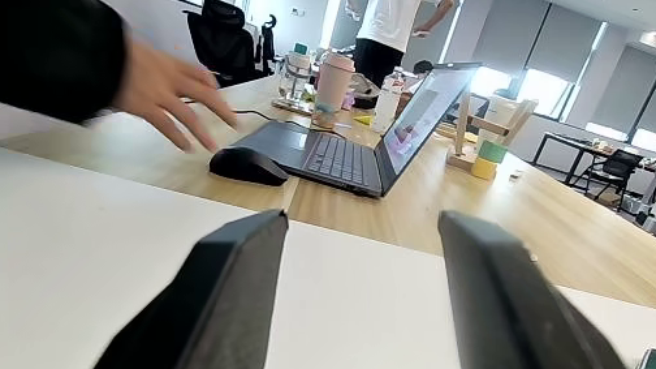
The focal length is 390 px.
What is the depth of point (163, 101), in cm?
40.3
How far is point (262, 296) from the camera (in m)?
0.083
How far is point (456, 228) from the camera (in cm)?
8.6
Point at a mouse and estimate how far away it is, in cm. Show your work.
Position in the image: (238, 163)
Endpoints: (213, 159), (283, 171)
Size in pixels = √((283 - 213)² + (171 - 159)²) = 71 px
Actual size ≈ 8.3 cm
Distance = focal length · actual size / size in pixels = 390 · 8.3 / 71 = 45.6 cm
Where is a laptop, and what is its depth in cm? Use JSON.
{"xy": [322, 157], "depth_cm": 62.0}
